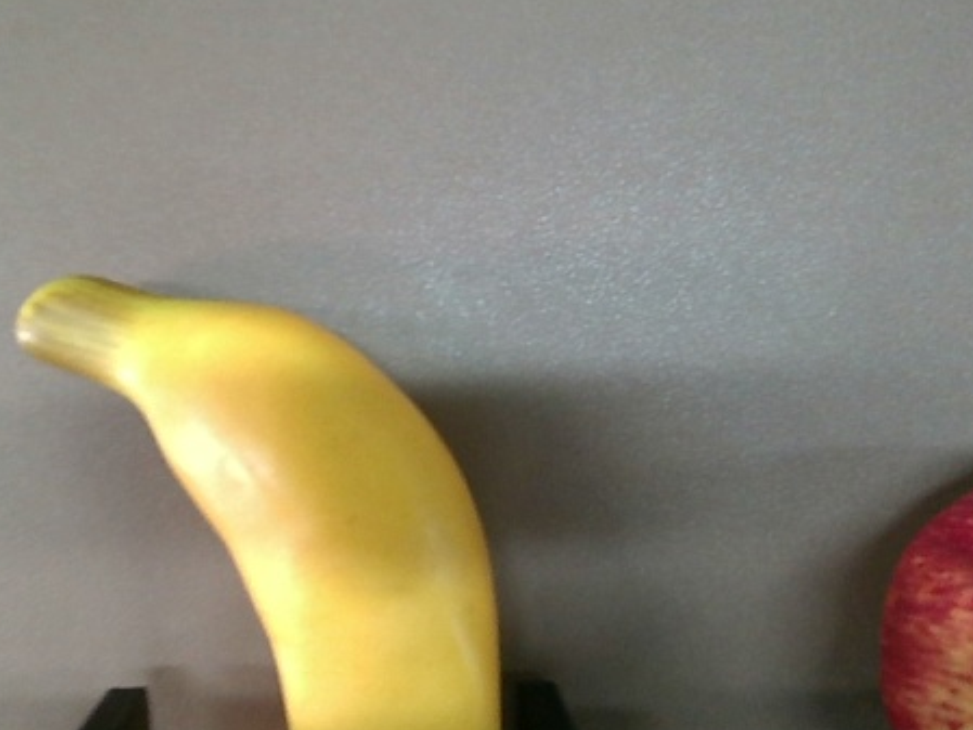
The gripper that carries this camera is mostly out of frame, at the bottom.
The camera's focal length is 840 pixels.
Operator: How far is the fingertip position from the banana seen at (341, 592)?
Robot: 0.058 m
